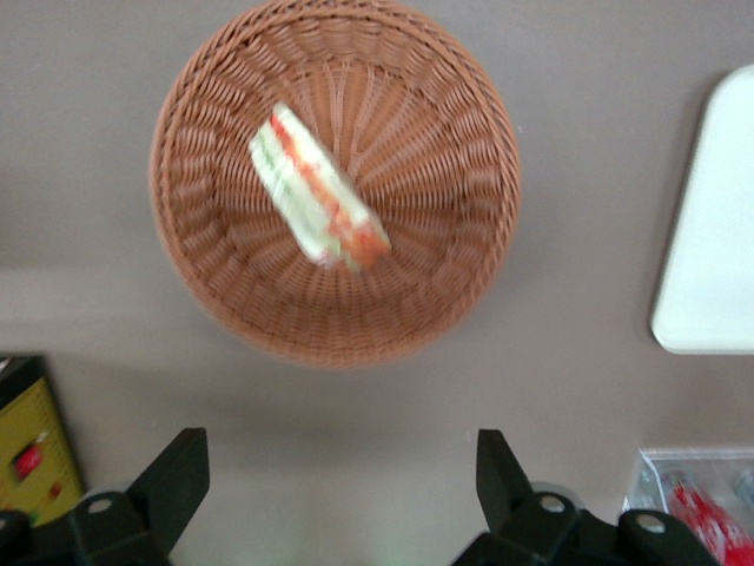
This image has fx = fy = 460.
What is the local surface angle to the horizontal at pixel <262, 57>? 59°.
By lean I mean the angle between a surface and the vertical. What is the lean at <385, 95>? 88°.
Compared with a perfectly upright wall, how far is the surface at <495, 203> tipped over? 28°.
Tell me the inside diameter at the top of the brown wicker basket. 27.4 centimetres.
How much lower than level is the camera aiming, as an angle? 70°.
